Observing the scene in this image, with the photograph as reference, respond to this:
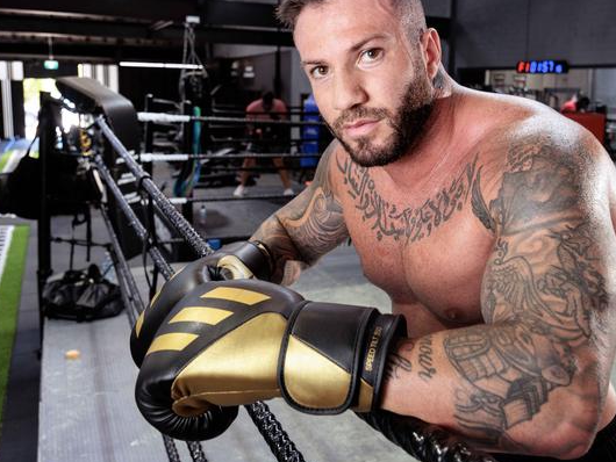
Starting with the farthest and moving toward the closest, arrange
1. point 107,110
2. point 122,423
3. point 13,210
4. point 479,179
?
1. point 13,210
2. point 107,110
3. point 122,423
4. point 479,179

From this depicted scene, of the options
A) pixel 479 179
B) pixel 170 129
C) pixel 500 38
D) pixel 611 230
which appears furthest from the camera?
pixel 170 129

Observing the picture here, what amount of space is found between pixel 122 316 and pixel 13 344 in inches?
29.6

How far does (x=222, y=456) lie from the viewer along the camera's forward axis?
1.94m

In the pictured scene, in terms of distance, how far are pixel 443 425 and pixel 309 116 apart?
9.32 m

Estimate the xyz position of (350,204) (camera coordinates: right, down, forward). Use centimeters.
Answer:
(9, -6, 131)

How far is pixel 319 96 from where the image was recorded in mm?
1018

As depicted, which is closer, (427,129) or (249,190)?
(427,129)

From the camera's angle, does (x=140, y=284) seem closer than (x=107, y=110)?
No

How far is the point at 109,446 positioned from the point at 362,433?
820 millimetres

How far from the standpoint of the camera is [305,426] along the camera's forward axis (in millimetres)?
2132

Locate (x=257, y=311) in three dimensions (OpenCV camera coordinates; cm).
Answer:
(-6, 9, 72)

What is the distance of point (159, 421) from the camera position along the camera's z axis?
84 centimetres

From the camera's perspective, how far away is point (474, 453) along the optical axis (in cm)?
51

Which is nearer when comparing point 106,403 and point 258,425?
point 258,425

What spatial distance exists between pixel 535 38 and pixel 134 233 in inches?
223

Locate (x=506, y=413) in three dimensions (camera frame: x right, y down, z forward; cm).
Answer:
(21, 20, 67)

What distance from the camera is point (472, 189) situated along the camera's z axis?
94 centimetres

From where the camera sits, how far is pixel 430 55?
1.06m

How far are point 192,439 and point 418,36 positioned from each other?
0.73 meters

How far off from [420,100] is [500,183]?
23 cm

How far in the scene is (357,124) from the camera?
0.98 m

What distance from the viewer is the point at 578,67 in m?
6.47
